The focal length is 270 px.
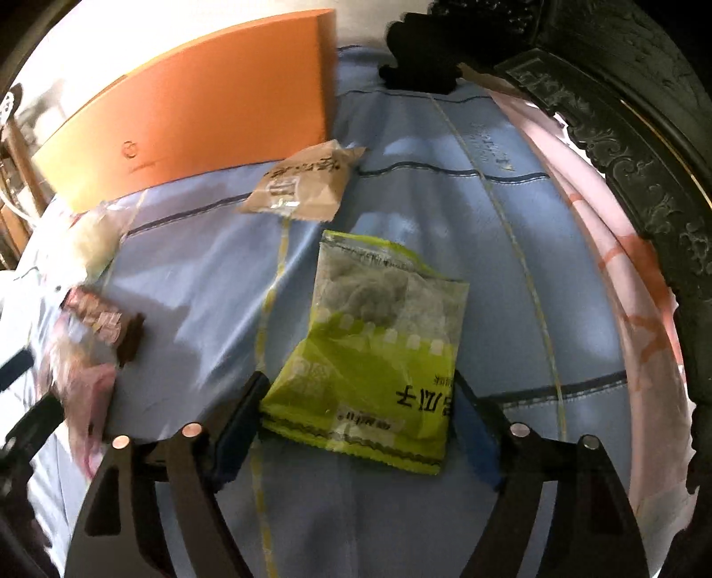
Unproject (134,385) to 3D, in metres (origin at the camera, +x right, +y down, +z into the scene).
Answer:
(-0.130, 0.048, 0.114)

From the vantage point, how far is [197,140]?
0.16m

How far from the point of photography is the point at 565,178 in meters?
0.19

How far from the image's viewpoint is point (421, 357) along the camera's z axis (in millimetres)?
103

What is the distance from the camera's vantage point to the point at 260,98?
137 millimetres

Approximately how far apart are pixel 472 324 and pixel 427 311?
0.116ft

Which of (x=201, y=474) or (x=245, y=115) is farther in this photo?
(x=245, y=115)

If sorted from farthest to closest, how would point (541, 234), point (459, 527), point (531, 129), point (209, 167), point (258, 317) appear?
point (531, 129) → point (209, 167) → point (541, 234) → point (258, 317) → point (459, 527)

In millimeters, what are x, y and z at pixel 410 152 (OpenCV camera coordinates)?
(42, -120, 195)

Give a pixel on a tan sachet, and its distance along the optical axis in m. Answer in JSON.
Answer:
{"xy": [305, 179], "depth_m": 0.126}

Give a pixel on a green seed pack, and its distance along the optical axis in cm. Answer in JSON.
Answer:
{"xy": [374, 347], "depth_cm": 10.4}

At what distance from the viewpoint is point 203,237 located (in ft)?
0.52

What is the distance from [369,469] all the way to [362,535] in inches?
1.32

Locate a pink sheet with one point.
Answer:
(600, 248)

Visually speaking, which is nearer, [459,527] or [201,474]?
[201,474]

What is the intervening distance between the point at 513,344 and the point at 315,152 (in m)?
0.16

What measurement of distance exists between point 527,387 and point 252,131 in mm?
238

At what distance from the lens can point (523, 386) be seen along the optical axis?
115mm

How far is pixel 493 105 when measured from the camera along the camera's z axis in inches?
9.49

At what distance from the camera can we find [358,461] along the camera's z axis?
4.05 inches
